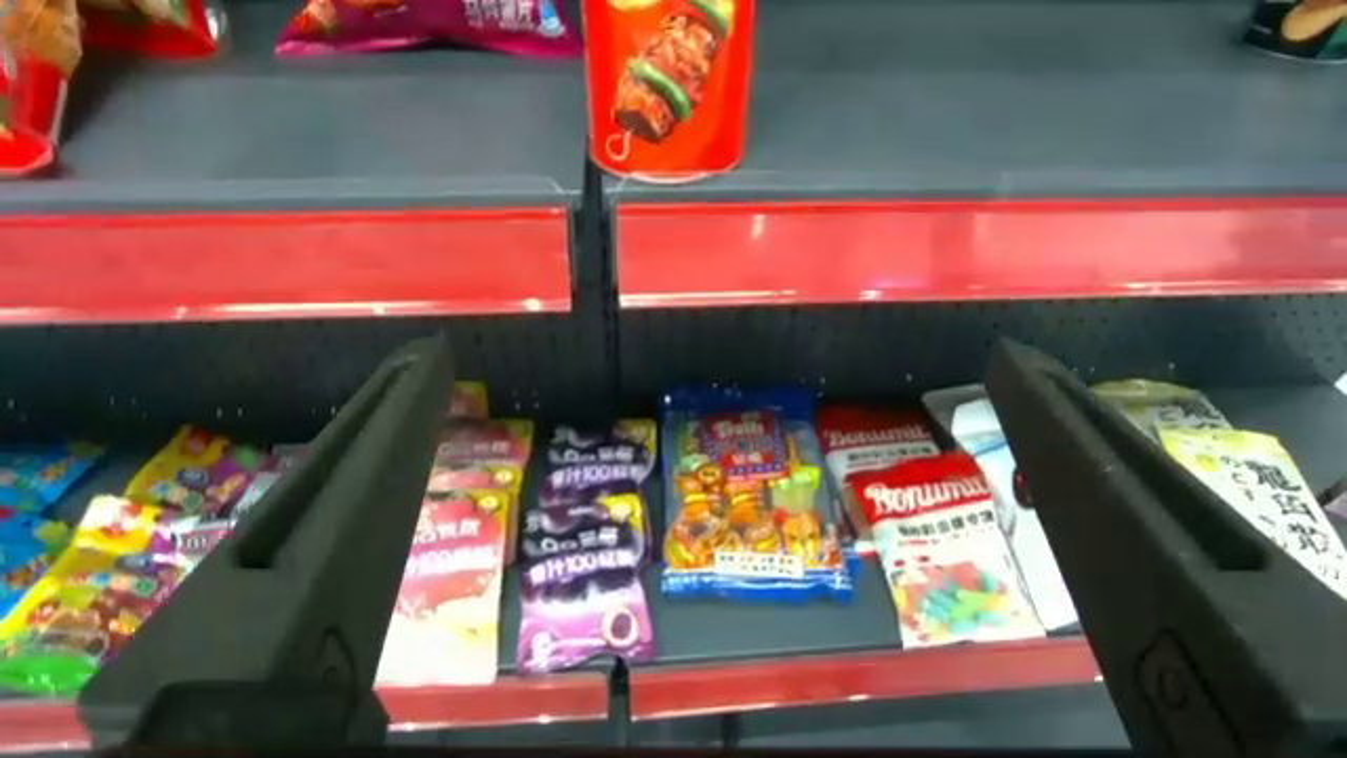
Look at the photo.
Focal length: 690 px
Between the blue snack bag near column 754, row 535 and the can near column 666, row 45, what's closest to the camera? -> the can
How wide should I open the fingers to get around the blue snack bag near column 754, row 535? -> around 153mm
